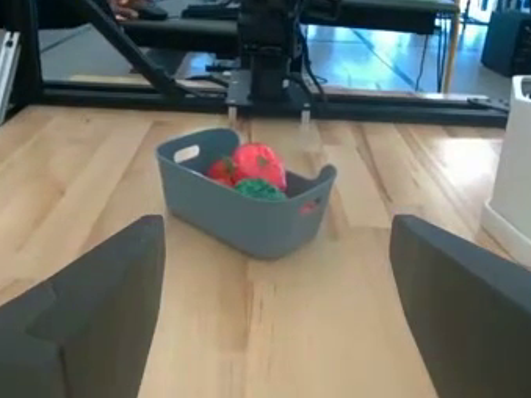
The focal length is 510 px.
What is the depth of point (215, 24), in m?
1.109
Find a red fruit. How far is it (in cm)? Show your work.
Location: (257, 162)
Endpoints: (234, 162), (284, 168)
Size in pixels = √((284 − 234)² + (168 − 162)²) = 50 px
Real size ≈ 4.4 cm
Depth = focal length × real size / size in pixels = 510 × 4.4 / 50 = 44.9 cm
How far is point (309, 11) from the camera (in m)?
0.588
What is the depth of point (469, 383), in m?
0.078
